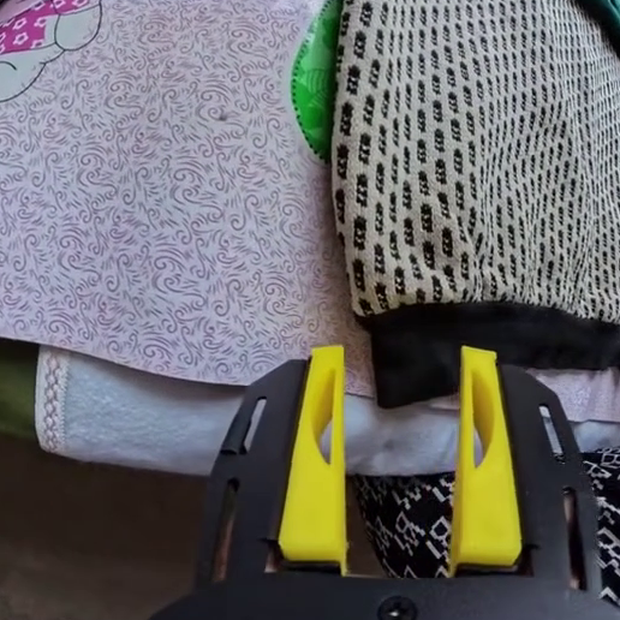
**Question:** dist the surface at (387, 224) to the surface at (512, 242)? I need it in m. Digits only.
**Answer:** 0.092

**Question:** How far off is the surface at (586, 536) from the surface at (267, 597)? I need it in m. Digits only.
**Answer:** 0.067

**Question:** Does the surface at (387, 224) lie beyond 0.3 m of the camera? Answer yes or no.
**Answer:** no

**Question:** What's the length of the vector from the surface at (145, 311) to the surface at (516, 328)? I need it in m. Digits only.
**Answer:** 0.214

